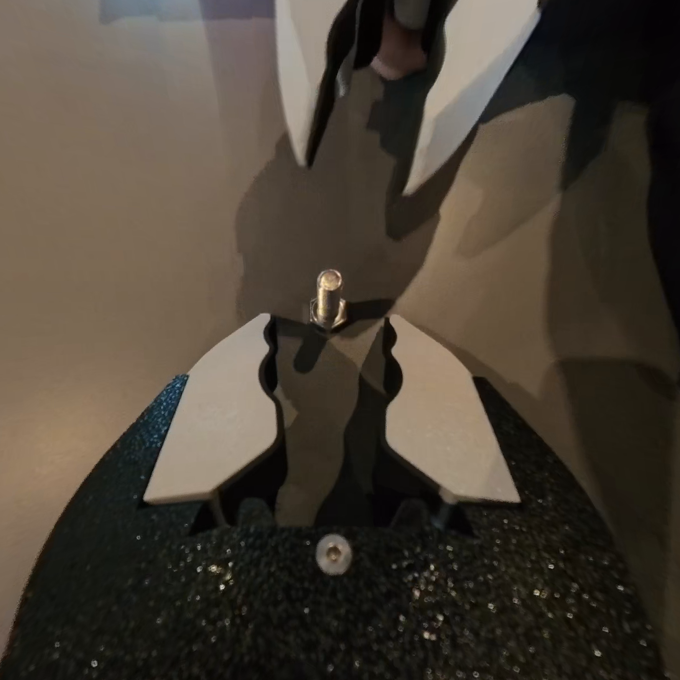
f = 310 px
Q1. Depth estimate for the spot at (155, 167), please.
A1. 16.6 centimetres

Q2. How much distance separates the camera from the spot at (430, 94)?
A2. 9.2 centimetres

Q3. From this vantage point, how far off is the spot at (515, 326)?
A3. 15.4 centimetres

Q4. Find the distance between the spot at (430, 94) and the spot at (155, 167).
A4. 14.9 centimetres

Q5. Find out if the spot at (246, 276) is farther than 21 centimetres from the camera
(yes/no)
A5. no

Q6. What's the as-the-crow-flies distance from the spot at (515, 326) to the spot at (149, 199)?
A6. 19.9 centimetres

